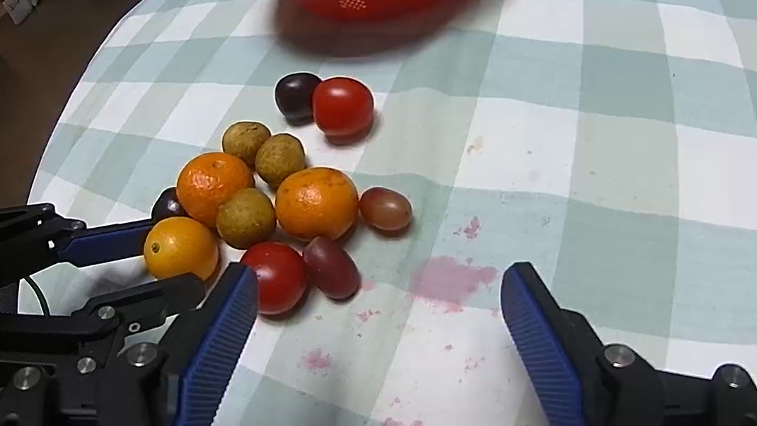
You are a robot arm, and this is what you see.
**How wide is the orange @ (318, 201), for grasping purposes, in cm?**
3.6 cm.

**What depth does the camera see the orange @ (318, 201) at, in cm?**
17.9 cm.

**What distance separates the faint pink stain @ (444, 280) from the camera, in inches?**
6.8 in.

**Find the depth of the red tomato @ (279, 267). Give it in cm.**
16.9 cm.

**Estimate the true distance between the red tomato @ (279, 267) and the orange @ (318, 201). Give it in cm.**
3.2 cm.

